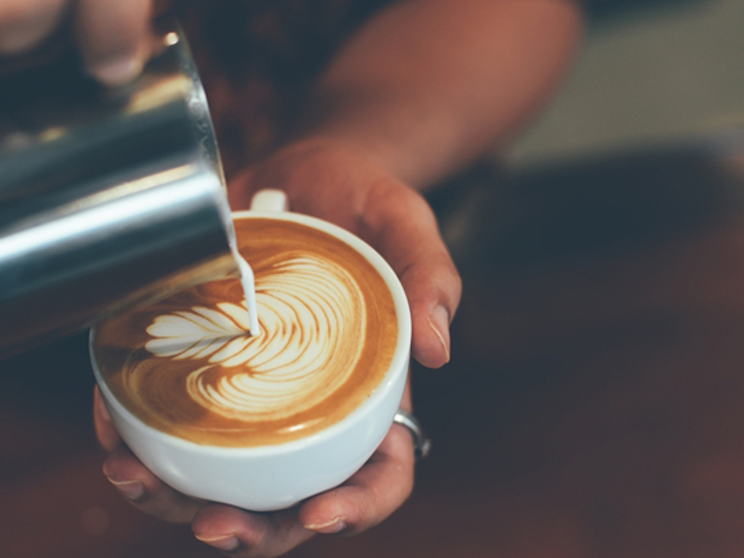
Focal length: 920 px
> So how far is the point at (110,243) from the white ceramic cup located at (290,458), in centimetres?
8.5
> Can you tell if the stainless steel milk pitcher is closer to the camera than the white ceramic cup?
Yes
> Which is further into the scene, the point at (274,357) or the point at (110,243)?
point at (274,357)
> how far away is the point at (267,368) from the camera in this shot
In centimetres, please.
30.3
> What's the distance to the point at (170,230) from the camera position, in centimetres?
24.8
